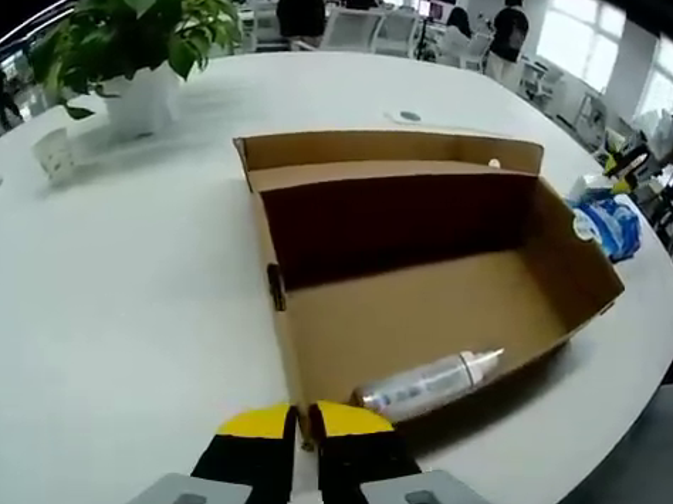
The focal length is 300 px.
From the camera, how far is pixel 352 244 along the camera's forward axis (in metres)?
0.252

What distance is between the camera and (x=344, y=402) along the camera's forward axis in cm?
18.7

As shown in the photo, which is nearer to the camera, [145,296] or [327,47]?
[145,296]

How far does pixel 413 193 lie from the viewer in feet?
0.765

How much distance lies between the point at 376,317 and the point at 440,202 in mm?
113

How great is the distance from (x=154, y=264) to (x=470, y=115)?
675 millimetres

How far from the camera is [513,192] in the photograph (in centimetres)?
26.7

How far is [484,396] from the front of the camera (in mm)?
199

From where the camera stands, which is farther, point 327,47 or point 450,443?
point 327,47

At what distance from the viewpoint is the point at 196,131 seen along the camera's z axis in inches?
16.60

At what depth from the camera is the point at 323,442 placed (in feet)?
0.253

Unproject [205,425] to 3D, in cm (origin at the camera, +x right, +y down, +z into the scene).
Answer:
(-8.8, 11.9, 16.7)

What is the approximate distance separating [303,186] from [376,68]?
2.470ft

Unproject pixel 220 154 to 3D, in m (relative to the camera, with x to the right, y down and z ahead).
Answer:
(-0.156, -0.137, 0.376)

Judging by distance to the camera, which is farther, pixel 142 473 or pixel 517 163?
pixel 517 163

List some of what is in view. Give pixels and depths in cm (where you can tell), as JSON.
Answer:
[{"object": "open brown shoe box", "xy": [439, 304], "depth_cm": 24.9}, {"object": "small white cup", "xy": [56, 154]}, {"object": "clear bottle", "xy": [425, 384]}, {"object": "wipes pack", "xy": [599, 225]}, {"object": "potted plant", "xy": [132, 33]}]

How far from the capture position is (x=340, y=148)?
0.347m

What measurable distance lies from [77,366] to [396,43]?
2.843m
